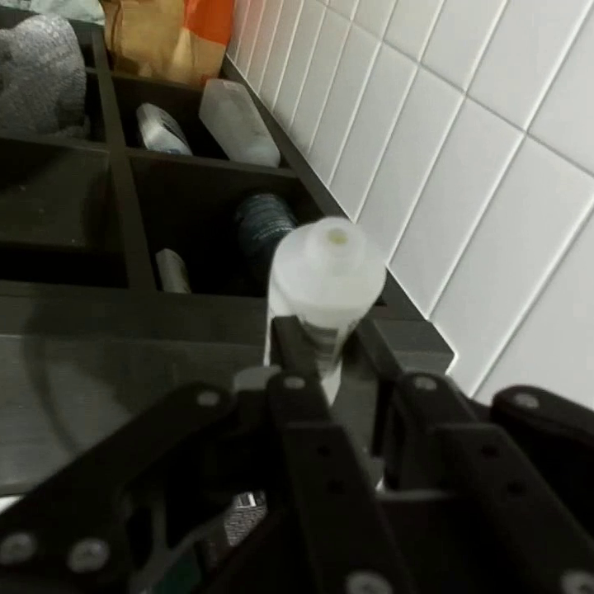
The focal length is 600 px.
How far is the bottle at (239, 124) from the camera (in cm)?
74.1
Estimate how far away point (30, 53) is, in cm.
73.7
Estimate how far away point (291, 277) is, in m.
0.150
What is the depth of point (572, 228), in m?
0.354
